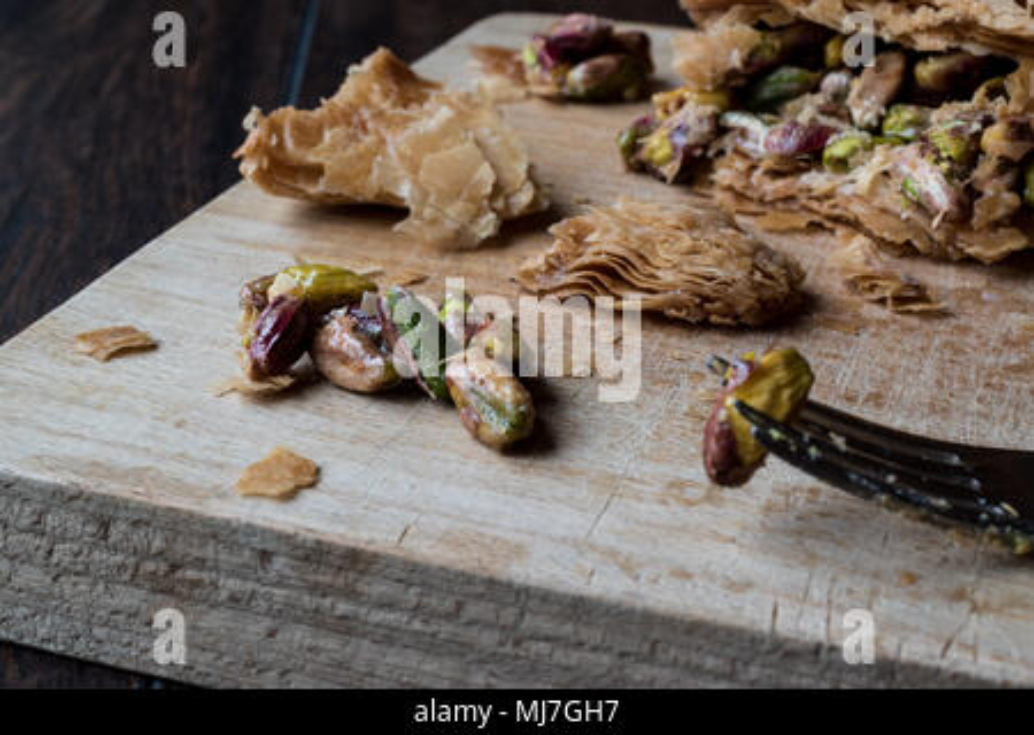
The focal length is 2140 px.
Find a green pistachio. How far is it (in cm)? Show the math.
Pixel: (782, 88)
Opposite edges: (747, 99), (819, 72)
Size in pixels = sqrt((819 - 747)**2 + (99 - 72)**2) = 77 px
Actual size ~ 1.4 cm
Depth = focal length * actual size / size in pixels = 2140 * 1.4 / 77 = 38.9 cm
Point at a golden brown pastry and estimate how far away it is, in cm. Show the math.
Pixel: (398, 155)
Opposite edges: (247, 127), (534, 182)
Size in pixels = sqrt((534 - 247)**2 + (182 - 127)**2) = 292 px
Actual size ~ 5.2 cm
Depth = focal length * actual size / size in pixels = 2140 * 5.2 / 292 = 38.1 cm
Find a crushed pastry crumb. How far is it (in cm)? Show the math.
Pixel: (881, 279)
Opposite edges: (835, 251), (943, 313)
Size in pixels = sqrt((943 - 835)**2 + (313 - 251)**2) = 125 px
Actual size ~ 2.1 cm
Depth = focal length * actual size / size in pixels = 2140 * 2.1 / 125 = 36.0 cm
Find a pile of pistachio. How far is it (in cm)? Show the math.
Pixel: (387, 345)
Opposite edges: (242, 299), (527, 391)
Size in pixels = sqrt((527 - 242)**2 + (391 - 299)**2) = 299 px
Actual size ~ 4.5 cm
Depth = focal length * actual size / size in pixels = 2140 * 4.5 / 299 = 32.2 cm
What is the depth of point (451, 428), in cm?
31.5
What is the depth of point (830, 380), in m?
0.332
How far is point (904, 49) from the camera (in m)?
0.393
